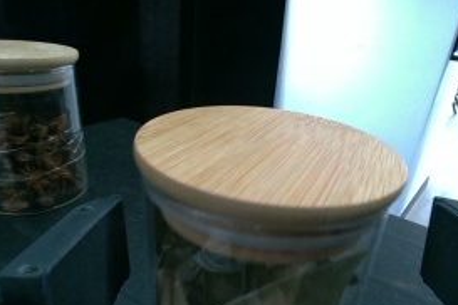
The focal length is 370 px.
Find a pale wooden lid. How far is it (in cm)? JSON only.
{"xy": [264, 165], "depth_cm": 8.2}
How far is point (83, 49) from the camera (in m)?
1.212
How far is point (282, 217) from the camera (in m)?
0.069
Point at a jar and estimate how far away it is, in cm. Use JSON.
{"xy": [4, 79], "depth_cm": 17.7}
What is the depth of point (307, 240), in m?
0.073
